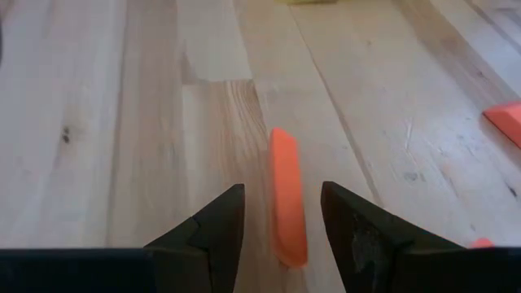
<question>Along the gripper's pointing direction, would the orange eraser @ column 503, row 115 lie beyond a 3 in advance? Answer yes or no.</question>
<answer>No</answer>
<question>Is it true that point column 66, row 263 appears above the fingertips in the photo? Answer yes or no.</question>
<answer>No.</answer>
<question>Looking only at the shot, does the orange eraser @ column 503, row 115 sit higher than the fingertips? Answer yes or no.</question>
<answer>Yes.</answer>
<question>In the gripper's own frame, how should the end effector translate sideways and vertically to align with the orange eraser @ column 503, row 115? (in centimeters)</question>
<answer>It's 13.5 cm right and 2.1 cm up.</answer>
